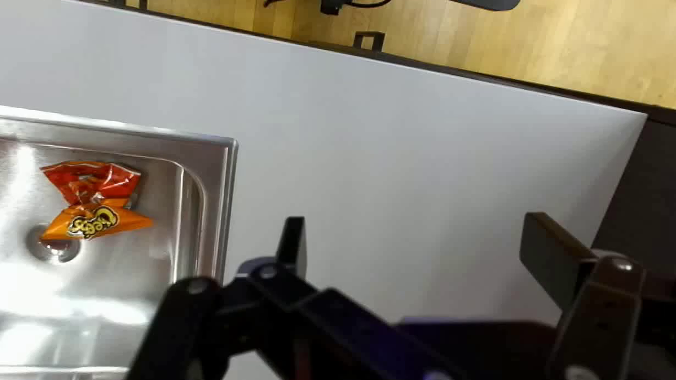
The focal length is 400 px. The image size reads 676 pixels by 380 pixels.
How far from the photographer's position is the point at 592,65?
5.083ft

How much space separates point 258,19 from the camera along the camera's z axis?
1.25 m

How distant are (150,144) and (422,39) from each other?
3.885 feet

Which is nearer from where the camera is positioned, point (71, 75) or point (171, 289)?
point (171, 289)

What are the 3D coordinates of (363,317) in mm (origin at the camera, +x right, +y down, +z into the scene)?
(6, 28, 89)

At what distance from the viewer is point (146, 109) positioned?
432 millimetres

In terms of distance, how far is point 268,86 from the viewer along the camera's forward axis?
1.459 ft

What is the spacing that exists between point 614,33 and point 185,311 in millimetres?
1885

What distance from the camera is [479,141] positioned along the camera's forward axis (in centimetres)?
50.9

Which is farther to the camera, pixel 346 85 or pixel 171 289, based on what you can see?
pixel 346 85

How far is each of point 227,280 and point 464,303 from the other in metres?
0.34

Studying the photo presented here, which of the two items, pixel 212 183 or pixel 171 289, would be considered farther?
pixel 212 183

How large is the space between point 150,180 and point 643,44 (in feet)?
6.00

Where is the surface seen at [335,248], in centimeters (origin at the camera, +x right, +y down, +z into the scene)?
(-0.4, 7.6, 53.0)

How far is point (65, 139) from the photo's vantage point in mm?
413

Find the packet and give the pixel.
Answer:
[92,202]

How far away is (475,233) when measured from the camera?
55.8 cm

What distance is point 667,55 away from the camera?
1586 millimetres
